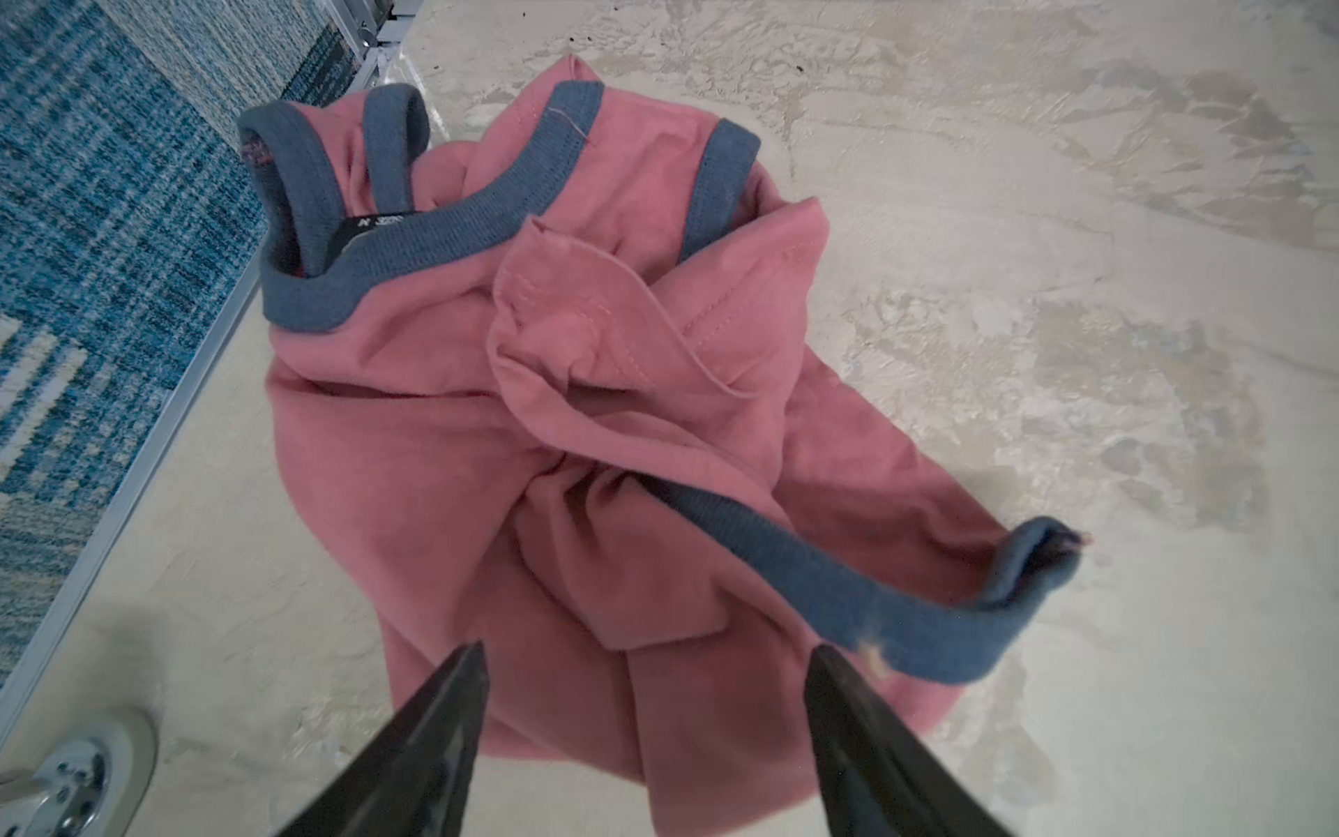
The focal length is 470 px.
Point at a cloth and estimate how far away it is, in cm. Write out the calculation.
Position in the image: (546, 344)
Endpoints: (399, 88), (803, 797)
Span in the image = √((803 - 399)² + (797 - 88)²) = 816 px
True span ≈ 24.5 cm
Depth = focal length × true span / span in the image = 470 × 24.5 / 816 = 14.1 cm
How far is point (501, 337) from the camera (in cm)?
13.1
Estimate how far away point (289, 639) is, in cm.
17.2
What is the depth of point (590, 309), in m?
0.14
